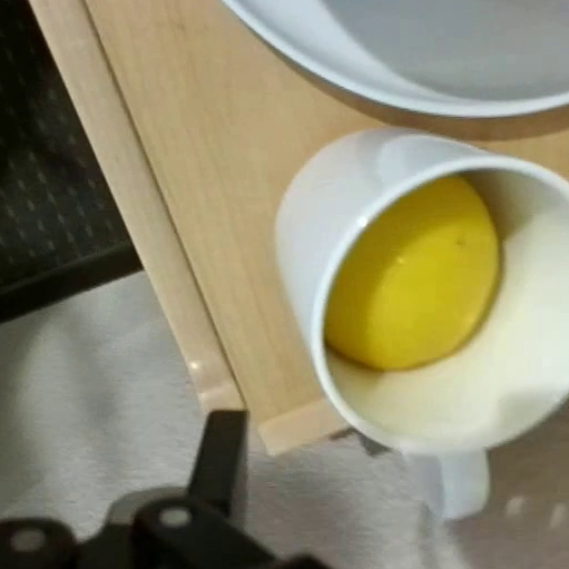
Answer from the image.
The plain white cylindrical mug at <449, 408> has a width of 12 cm.
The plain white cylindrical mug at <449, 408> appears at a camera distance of 27 cm.
